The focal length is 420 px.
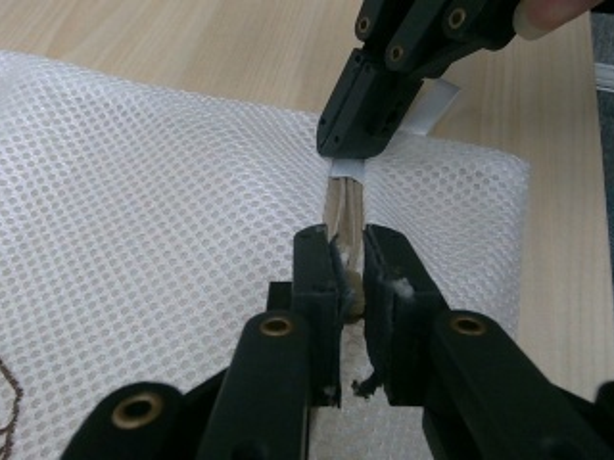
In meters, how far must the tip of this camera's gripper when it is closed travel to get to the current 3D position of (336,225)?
0.04

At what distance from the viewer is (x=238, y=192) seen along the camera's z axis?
16.4 centimetres

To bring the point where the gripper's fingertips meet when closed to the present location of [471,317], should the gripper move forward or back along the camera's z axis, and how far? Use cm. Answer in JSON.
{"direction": "back", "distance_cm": 4.2}

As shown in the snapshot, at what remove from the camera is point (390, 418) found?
111mm

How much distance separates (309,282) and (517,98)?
0.17 m

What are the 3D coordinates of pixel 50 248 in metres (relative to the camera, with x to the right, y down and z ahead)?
(-0.095, 0.007, 0.154)

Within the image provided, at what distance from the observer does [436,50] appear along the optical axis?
12.3 cm

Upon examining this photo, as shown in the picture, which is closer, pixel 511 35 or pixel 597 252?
pixel 511 35

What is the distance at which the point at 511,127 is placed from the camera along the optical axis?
0.19 metres

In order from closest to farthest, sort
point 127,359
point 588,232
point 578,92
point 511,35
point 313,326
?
1. point 313,326
2. point 511,35
3. point 127,359
4. point 588,232
5. point 578,92

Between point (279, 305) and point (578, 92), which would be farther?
point (578, 92)

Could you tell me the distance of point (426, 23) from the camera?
0.382ft

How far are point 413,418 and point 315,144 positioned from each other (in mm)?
109

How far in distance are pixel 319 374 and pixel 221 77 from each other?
16.2cm

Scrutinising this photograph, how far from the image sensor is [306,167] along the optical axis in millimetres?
168

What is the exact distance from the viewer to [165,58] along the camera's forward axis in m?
0.20

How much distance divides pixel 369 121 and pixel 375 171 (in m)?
0.02

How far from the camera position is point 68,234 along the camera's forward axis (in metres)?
0.16

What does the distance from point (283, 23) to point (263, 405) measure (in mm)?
210

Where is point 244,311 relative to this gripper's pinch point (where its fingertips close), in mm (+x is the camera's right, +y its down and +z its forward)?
(-32, 20, 25)

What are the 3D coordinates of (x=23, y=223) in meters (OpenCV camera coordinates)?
(-0.107, -0.003, 0.158)

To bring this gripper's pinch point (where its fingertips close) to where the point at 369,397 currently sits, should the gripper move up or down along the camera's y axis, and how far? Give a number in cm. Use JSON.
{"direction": "down", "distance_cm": 3.7}

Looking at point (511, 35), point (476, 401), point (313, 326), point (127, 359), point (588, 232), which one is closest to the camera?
point (476, 401)

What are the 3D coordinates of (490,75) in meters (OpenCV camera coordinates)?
(0.089, -0.075, 0.201)

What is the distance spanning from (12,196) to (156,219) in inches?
2.27

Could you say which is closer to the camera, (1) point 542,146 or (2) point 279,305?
(2) point 279,305

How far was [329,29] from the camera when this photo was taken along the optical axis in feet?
0.71
